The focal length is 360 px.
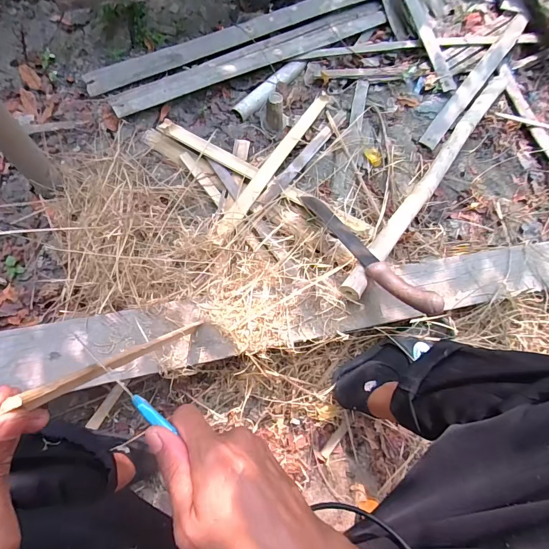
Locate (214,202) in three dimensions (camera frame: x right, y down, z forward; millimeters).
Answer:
(-143, -171, 838)

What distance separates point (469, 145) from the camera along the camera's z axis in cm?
98.7

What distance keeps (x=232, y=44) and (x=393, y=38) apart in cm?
50.4

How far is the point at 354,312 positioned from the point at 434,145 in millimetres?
590

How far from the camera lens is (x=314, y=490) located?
0.673m

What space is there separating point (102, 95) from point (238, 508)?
1.037 meters

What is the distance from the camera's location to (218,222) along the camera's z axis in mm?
743

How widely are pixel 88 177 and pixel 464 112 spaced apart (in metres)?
0.977

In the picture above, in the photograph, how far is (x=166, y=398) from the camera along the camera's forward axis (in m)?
0.689

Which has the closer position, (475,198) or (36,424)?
(36,424)

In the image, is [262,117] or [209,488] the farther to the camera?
[262,117]

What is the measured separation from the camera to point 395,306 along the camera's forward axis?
2.183 feet

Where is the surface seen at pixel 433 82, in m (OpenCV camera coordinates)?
(0.443, -0.536, 0.998)

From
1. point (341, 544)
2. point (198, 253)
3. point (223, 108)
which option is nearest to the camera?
point (341, 544)

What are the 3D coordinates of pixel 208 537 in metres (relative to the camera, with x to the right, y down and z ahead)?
(-0.035, 0.141, 0.191)

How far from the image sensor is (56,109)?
89.5 cm

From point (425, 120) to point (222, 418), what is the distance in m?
0.918

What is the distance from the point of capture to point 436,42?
41.64 inches

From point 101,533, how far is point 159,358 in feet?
0.919

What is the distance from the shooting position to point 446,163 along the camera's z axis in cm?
82.6

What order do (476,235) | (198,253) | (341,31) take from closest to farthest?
(198,253)
(476,235)
(341,31)

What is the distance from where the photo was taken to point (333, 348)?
697 millimetres

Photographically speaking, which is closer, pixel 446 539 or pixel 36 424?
pixel 36 424
